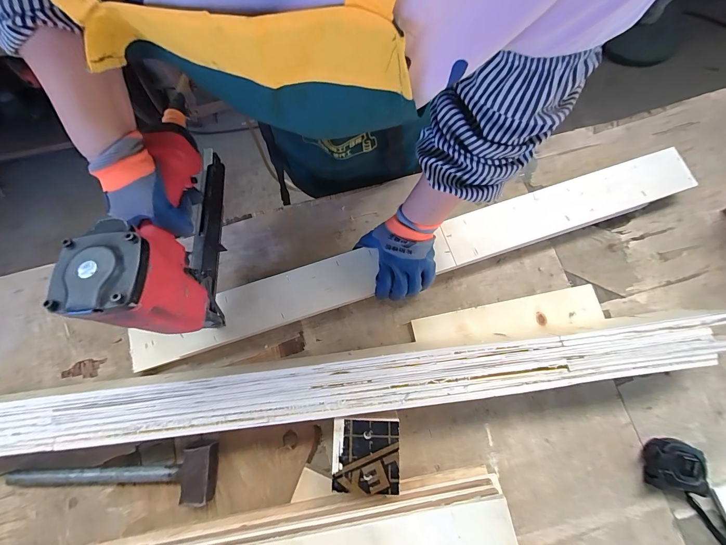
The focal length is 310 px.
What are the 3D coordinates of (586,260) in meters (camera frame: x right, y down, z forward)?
(0.382, -0.021, 0.530)

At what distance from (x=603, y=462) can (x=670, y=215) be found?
426 millimetres

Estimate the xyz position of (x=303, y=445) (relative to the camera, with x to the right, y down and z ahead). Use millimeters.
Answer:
(-92, 271, 483)

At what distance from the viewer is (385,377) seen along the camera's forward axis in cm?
42.0

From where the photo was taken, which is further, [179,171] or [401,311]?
[401,311]

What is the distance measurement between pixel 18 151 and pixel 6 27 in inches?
61.94

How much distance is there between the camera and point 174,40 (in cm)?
20.9

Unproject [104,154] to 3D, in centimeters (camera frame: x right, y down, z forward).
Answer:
(-26.8, -12.3, 32.1)

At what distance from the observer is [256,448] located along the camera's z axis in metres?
0.481

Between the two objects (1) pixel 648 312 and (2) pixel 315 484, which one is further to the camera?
(1) pixel 648 312

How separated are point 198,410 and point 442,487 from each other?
1.147 ft

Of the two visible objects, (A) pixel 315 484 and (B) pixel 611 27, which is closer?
(B) pixel 611 27

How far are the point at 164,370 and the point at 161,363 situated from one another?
19mm

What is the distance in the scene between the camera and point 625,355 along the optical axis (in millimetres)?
410

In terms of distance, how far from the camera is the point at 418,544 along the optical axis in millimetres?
365

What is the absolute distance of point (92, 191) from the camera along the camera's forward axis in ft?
4.960

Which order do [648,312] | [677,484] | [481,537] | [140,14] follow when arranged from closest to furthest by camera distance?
[140,14]
[481,537]
[677,484]
[648,312]

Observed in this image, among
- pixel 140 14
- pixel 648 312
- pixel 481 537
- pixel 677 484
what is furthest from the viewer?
pixel 648 312

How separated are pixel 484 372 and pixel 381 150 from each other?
36.8 cm

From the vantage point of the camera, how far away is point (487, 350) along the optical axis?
0.419 m

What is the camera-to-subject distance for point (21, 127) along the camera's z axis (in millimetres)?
1262

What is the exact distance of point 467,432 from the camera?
47.2 centimetres

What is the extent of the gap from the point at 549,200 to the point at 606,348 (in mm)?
253
